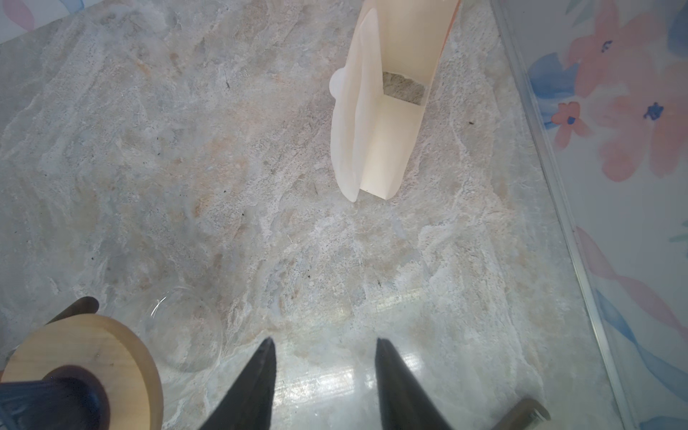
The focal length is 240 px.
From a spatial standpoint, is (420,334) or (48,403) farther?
(420,334)

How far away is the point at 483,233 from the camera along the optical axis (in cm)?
25.5

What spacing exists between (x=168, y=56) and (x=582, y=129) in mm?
481

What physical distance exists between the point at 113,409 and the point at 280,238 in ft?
0.583

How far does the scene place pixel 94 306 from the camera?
0.263 m

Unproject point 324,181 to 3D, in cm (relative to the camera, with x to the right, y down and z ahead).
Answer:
(-0.1, -3.6, 27.6)

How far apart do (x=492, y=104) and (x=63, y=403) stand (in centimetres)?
42.1

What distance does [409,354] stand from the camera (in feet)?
0.851

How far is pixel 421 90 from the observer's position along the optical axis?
0.265 meters

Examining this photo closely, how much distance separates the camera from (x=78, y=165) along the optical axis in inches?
12.28

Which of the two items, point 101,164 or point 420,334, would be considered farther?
point 101,164

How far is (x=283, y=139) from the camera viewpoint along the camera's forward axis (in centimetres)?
28.3

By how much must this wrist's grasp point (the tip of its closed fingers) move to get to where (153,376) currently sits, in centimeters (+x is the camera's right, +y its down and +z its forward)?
(-11.8, 5.5, 7.3)

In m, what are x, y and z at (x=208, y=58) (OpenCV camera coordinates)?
(-0.145, -0.181, 0.298)

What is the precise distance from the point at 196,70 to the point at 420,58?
262mm

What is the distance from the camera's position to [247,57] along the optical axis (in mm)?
293

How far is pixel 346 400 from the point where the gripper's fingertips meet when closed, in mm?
222

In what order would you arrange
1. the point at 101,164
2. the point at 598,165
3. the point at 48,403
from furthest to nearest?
the point at 101,164 → the point at 598,165 → the point at 48,403

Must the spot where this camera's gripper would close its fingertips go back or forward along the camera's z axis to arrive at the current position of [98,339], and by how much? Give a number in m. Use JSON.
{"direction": "forward", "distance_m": 0.071}

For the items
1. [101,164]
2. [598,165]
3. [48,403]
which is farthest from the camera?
[101,164]

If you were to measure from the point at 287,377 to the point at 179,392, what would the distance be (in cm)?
13.3

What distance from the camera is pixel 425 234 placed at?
0.261 metres

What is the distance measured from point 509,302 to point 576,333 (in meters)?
0.068

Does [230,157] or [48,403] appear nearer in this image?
[48,403]

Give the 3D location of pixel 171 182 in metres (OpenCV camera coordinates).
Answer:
(-0.190, -0.037, 0.297)

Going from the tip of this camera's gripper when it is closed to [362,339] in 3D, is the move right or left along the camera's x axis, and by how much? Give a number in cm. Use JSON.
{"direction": "right", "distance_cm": 4.2}

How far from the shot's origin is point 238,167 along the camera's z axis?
0.946 feet
